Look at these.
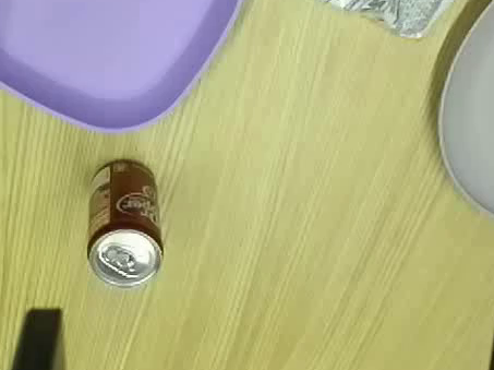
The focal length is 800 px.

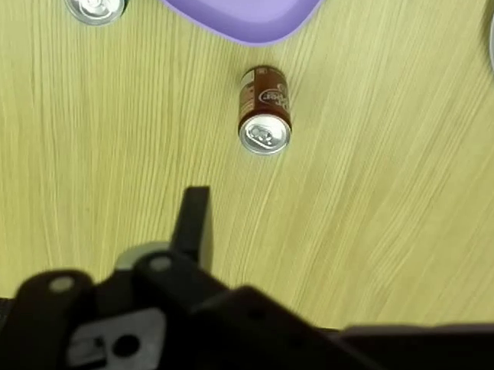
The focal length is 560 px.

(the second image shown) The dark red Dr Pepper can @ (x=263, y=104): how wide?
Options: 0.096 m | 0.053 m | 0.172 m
0.053 m
